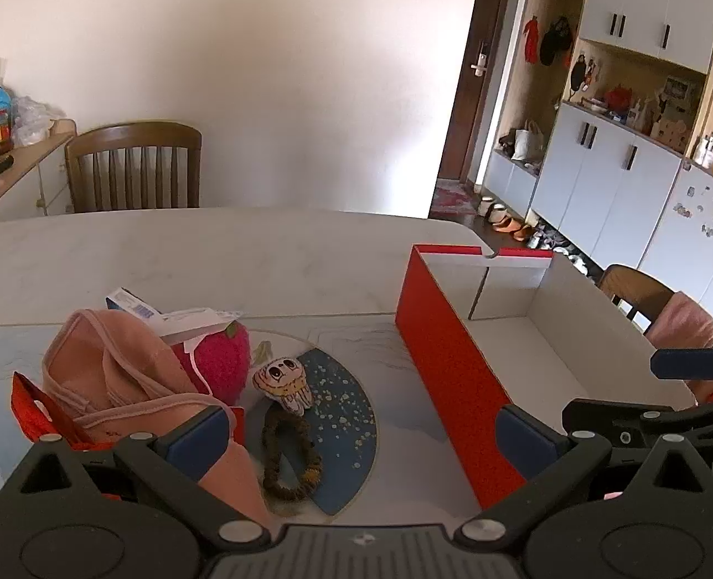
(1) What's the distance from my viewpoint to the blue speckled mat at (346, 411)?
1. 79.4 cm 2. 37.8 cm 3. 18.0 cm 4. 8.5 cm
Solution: 2.
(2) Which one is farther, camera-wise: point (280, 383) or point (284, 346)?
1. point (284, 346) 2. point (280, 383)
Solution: 1.
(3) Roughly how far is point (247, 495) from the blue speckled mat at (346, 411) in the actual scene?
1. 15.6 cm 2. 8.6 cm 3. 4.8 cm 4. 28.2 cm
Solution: 1.
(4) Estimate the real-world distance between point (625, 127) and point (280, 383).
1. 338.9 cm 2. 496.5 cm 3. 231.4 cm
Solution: 3.
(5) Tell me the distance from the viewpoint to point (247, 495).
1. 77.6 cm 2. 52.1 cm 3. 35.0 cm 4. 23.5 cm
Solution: 4.
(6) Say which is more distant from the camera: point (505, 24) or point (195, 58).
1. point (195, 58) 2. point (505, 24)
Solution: 2.
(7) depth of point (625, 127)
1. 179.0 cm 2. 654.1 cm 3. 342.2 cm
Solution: 1.
